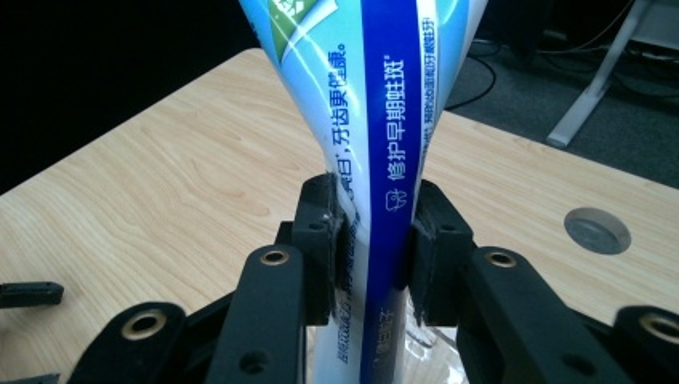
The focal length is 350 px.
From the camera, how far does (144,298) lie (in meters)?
0.30

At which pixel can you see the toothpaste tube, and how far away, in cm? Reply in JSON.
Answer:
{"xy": [377, 135], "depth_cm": 7.5}

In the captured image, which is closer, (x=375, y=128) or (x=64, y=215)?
(x=375, y=128)

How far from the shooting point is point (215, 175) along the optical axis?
393 millimetres

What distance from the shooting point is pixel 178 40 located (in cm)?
71.8

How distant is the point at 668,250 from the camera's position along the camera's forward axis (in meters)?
0.28

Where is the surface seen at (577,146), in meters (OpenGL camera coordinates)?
(0.855, 0.163, -1.239)

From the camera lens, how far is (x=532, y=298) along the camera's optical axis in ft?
0.20

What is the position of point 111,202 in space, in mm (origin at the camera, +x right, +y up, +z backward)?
(-251, -12, -382)

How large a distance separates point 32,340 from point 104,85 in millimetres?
505

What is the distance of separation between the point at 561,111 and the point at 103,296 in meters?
1.57

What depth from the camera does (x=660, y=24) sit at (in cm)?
111.8

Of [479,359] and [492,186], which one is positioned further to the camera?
[492,186]

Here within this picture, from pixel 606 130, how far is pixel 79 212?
1574 millimetres

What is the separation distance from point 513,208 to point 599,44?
1.64m

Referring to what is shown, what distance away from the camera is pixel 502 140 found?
1.253 feet

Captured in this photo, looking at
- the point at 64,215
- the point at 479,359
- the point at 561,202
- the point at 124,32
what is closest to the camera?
the point at 479,359

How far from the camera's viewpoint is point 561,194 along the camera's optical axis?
0.33m
